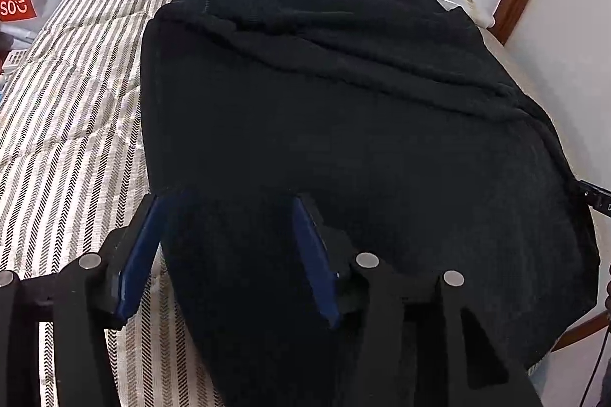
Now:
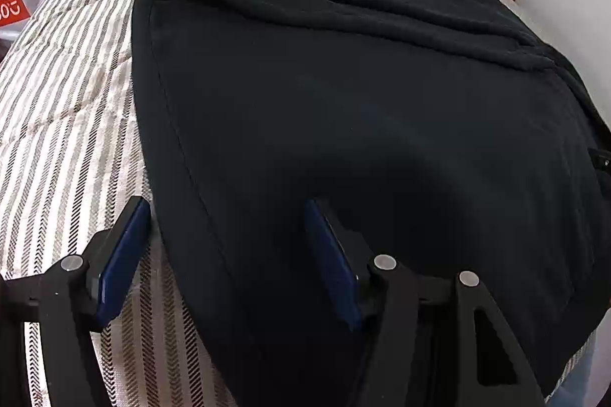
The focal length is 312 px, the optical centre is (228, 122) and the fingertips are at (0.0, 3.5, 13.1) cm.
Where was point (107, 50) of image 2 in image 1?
[116, 76]
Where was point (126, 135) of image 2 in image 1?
[133, 162]
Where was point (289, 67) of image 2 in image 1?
[278, 112]
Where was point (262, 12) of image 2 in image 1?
[259, 54]
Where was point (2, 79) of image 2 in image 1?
[16, 90]
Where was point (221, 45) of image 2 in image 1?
[220, 85]
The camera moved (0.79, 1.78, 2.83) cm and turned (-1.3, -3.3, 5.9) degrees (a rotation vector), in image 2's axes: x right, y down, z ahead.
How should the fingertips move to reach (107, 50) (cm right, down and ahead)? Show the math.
Same point in image 1: (116, 76)
Lens distortion: too large to triangulate
Estimated depth ~ 19.6 cm
Right of the camera ~ -8.2 cm
Down from the camera ~ -4.9 cm
From the fingertips = (right, down, depth) - fingertips = (-8.2, -4.9, 19.6) - (0.0, 3.5, 13.1) = (-8.2, -8.4, 6.5) cm
Between the fingers? no
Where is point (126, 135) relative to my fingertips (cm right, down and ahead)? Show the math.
Same point in image 1: (133, 162)
Lens distortion: small
Corrected for the turn = (133, 162) rotated by (1.3, 3.3, -5.9) degrees = (157, 163)
Shift in x = 157 - 126 = 31 px
Pixels from centre = 157 - 228 = -71 px
Depth = (focal length * move right - pixels from centre * move ahead) / shift = (312 * 0.79 - (-71) * 2.83) / 31 = (246.48 - (-200.93)) / 31 = 447.41 / 31 = 14.4 cm
Right of the camera ~ -4.9 cm
Down from the camera ~ 0.6 cm
From the fingertips = (right, down, depth) - fingertips = (-4.9, 0.6, 14.4) - (0.0, 3.5, 13.1) = (-4.9, -2.9, 1.3) cm
Between the fingers? no
